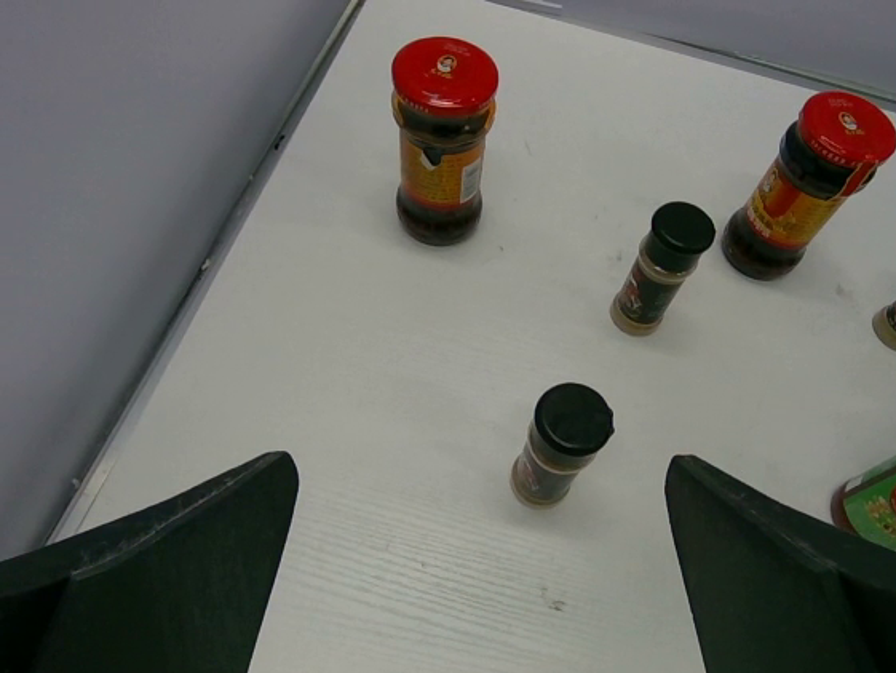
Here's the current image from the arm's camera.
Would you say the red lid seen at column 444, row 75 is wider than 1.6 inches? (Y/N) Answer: Y
